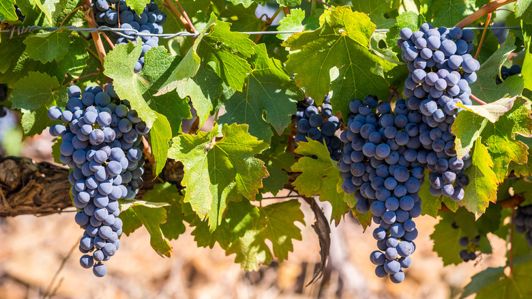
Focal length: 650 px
Can you estimate how long the bunch of blue grapes near (99, 164) is, in cm?
19.7
Estimate the green grape leaf near (337, 59)'s real width, not how big it looks in the image. In cm, please.
10.3
From where this photo was taken, how far away is the green grape leaf near (337, 59), in cm?
71.0
